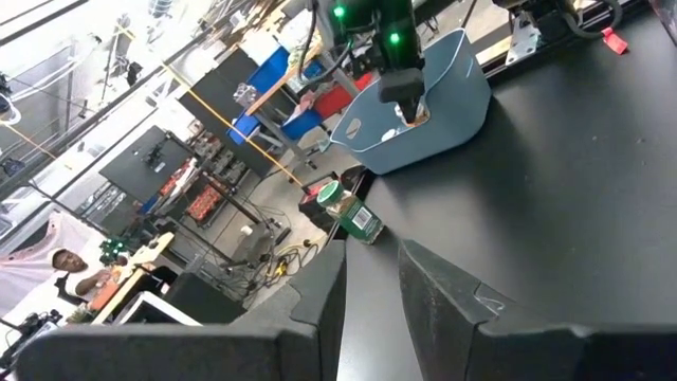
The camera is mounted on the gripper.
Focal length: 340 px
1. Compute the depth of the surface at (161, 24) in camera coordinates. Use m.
~4.882 metres
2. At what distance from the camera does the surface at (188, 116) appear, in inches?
~197.7 inches
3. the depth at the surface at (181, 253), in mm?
~3073 millimetres
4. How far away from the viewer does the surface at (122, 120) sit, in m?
~4.728 metres
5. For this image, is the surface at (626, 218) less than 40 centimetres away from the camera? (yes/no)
Yes
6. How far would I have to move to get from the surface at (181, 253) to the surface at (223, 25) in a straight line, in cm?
~367.3 centimetres
